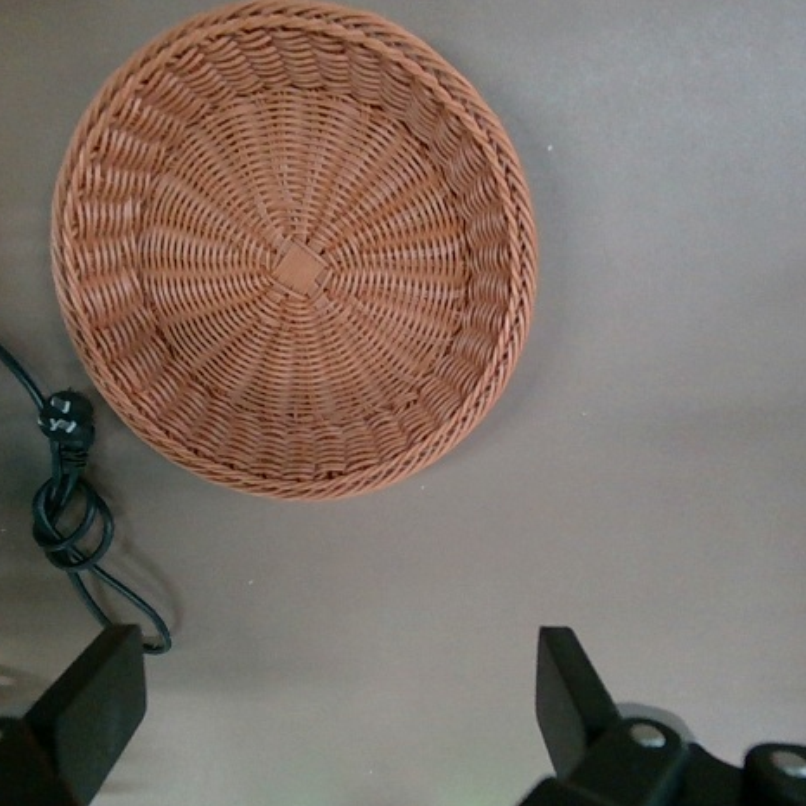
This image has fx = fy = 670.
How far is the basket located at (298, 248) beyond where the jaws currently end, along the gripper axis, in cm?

29.3

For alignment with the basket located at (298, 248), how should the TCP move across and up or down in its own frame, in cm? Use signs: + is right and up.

-4.9, 11.8

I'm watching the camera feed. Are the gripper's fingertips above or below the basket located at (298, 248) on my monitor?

below

